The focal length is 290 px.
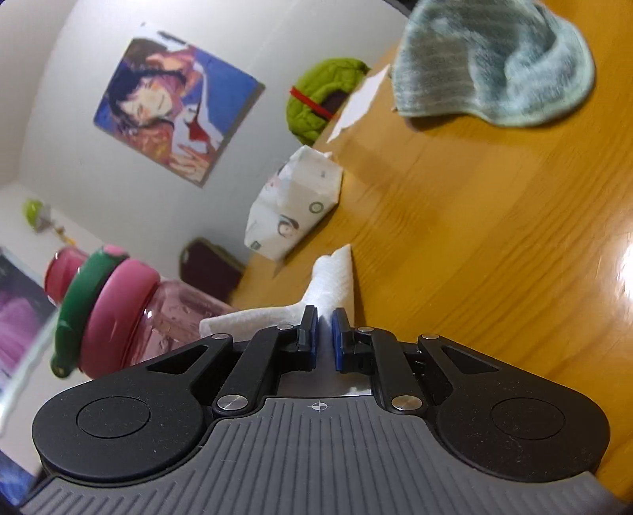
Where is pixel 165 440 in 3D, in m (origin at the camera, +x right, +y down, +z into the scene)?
(-0.030, 0.036, 0.041)

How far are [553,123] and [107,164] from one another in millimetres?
2070

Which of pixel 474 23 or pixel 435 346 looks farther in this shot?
pixel 474 23

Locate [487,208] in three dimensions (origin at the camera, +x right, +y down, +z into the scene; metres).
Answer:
(0.090, -0.022, 0.144)

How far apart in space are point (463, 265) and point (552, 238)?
5.2cm

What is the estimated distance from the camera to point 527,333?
0.093m

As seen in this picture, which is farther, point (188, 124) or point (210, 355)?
point (188, 124)

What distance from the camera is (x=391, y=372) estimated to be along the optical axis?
6.9 centimetres

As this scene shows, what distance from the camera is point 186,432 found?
4.4 centimetres

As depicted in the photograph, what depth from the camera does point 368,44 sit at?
1.330m

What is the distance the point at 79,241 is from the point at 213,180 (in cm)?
107.3

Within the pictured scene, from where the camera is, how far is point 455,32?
145mm

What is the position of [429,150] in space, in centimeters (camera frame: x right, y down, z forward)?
(8.9, -8.3, 22.9)

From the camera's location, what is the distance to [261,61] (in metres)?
1.332

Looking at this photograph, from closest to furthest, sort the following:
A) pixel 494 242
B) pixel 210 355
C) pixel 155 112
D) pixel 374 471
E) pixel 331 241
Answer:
pixel 374 471
pixel 210 355
pixel 494 242
pixel 331 241
pixel 155 112

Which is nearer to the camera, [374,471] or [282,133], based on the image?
[374,471]

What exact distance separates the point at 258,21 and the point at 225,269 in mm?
1475

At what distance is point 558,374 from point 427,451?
72mm

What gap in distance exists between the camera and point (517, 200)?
0.126 m

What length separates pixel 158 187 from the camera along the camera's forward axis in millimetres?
1585

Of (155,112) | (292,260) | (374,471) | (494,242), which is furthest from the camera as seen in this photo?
(155,112)

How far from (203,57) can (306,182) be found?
4.860ft

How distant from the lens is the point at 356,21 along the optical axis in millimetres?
1264
